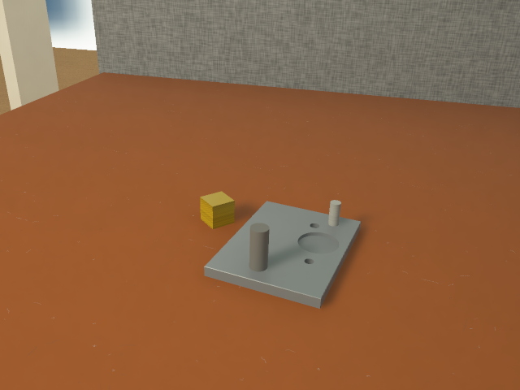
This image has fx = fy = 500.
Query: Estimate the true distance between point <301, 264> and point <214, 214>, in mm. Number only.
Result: 124
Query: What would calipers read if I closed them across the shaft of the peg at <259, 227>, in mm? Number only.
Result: 18
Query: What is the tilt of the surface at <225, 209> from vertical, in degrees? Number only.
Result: 0
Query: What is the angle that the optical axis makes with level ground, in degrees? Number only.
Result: 26
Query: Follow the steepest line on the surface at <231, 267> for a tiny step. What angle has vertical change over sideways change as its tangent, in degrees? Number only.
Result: 0
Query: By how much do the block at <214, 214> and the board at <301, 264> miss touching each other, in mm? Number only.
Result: 20
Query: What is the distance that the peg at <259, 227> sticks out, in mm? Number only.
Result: 43
